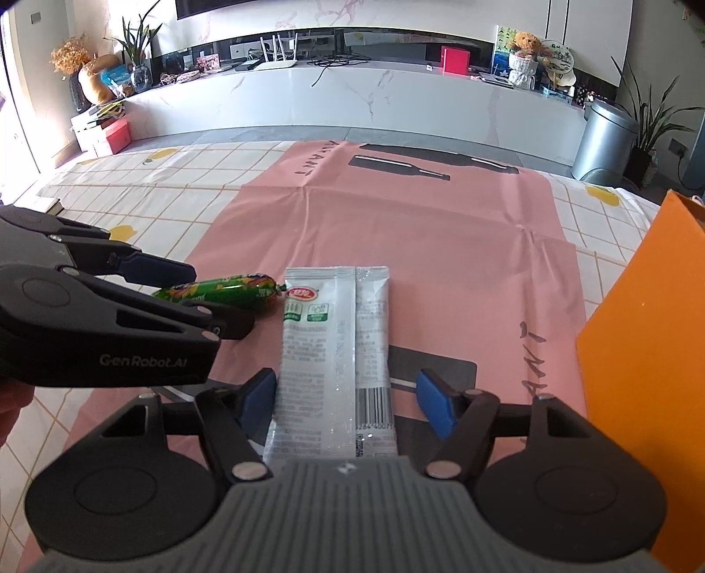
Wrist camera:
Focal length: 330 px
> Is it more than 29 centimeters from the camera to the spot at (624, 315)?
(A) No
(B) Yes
(A) No
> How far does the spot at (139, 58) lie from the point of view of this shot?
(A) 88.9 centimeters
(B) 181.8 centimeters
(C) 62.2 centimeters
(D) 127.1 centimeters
(D) 127.1 centimeters
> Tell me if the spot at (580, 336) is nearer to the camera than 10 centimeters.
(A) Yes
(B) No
(B) No
